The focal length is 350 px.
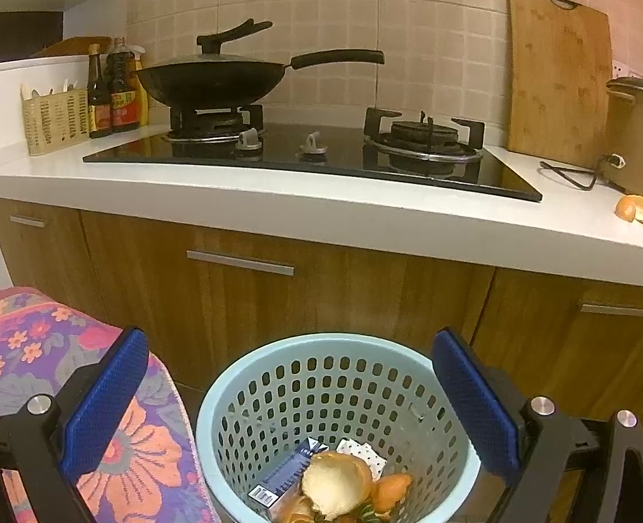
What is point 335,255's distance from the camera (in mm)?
396

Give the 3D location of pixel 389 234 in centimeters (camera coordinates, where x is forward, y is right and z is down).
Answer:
(35.0, 6.9, -2.7)

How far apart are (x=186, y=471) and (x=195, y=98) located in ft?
1.973

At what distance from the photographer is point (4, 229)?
0.553m

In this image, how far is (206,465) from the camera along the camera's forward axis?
24.5cm

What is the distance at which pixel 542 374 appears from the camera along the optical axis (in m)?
0.410

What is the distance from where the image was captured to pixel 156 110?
936 mm

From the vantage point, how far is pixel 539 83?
2.152 feet

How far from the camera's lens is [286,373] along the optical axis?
0.413 metres

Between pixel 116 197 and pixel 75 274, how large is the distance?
249 mm

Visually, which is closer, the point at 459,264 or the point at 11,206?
the point at 459,264

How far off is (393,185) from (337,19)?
2.068 feet

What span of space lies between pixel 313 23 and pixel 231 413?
2.897ft

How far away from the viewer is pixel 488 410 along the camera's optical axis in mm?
74

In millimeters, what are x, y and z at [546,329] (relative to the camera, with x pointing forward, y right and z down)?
(379, 289, 92)

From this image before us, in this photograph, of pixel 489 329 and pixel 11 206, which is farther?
pixel 11 206

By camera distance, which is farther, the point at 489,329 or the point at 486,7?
the point at 486,7

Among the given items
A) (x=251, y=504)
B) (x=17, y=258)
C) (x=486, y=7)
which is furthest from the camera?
(x=486, y=7)

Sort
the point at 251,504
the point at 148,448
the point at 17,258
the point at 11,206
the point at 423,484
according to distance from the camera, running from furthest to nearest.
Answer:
the point at 17,258 → the point at 11,206 → the point at 251,504 → the point at 423,484 → the point at 148,448

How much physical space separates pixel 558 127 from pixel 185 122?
875 millimetres

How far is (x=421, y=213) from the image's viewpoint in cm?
33.2

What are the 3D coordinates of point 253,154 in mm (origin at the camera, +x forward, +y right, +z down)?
(484, -98, -154)

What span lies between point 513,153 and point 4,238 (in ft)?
3.957
